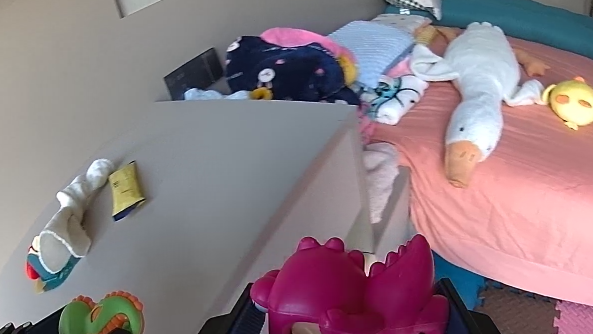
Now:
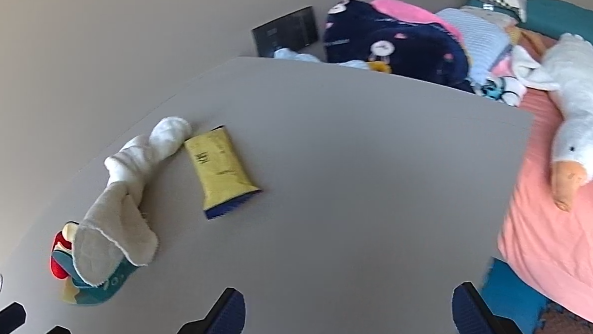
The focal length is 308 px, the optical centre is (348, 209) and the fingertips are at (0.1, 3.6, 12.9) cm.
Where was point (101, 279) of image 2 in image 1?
[58, 269]
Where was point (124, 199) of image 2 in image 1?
[70, 218]
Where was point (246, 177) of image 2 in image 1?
[138, 192]
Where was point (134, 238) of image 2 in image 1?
[77, 242]
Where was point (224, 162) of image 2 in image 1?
[127, 185]
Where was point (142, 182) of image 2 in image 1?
[82, 207]
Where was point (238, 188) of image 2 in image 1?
[131, 200]
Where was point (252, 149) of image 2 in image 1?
[150, 174]
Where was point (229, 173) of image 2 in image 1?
[128, 191]
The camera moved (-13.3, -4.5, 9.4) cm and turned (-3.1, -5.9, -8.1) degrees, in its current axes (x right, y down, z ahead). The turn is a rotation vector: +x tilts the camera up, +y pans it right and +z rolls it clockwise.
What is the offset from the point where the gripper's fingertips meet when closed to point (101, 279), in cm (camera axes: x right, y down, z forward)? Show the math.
Same point in image 1: (58, 269)
Lens distortion: too large to triangulate
Depth by eye ≈ 18.1 cm
Right of the camera ≈ -19.7 cm
Down from the camera ≈ 5.6 cm
From the fingertips = (right, down, depth) − fingertips = (-19.7, 5.6, 18.1) − (0.1, 3.6, 12.9) = (-19.8, 2.0, 5.2) cm
Between the fingers? no
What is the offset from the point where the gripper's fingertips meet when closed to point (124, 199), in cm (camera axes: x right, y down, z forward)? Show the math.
Same point in image 1: (70, 218)
Lens distortion: too large to triangulate
Depth by eye ≈ 21.6 cm
Right of the camera ≈ -19.6 cm
Down from the camera ≈ -0.9 cm
From the fingertips = (right, down, depth) − fingertips = (-19.6, -0.9, 21.6) − (0.1, 3.6, 12.9) = (-19.7, -4.5, 8.7) cm
Between the fingers? no
